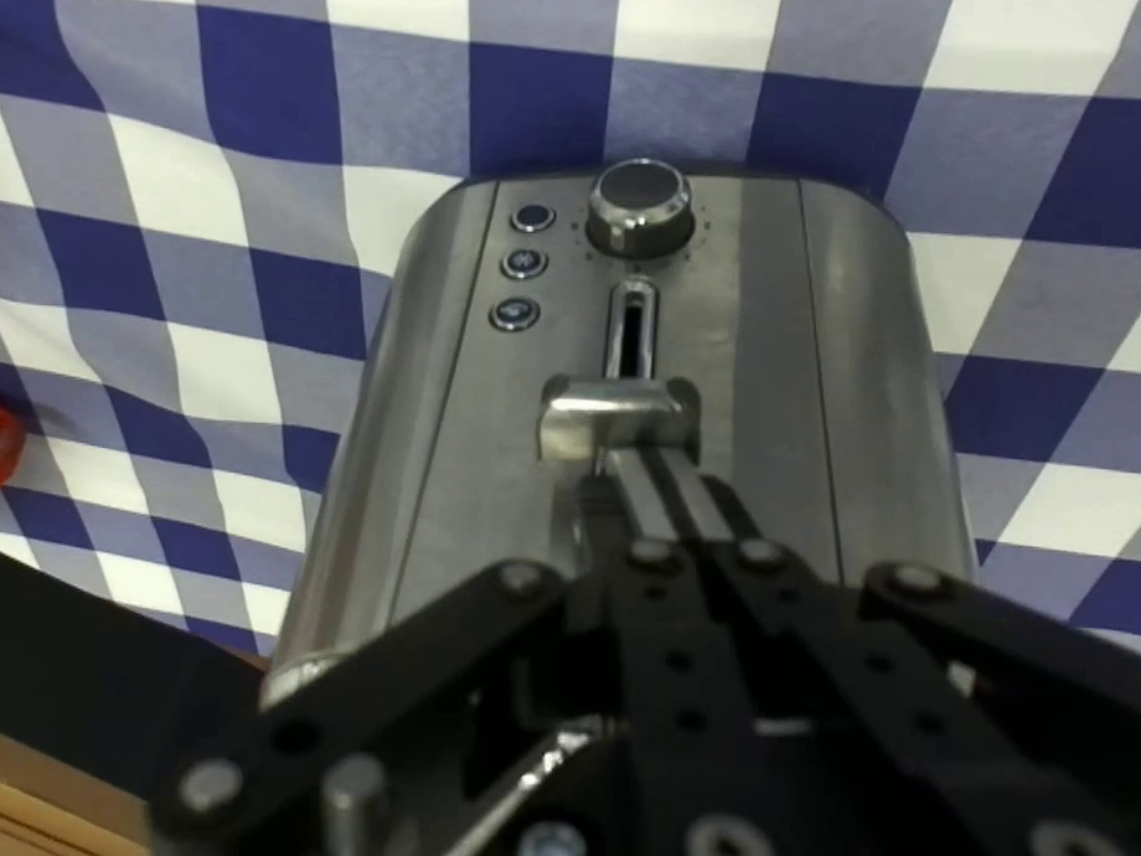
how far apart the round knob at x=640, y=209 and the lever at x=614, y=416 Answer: approx. 6.8 centimeters
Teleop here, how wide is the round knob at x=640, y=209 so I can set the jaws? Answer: approx. 2.4 centimeters
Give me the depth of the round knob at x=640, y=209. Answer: approx. 21.2 centimeters
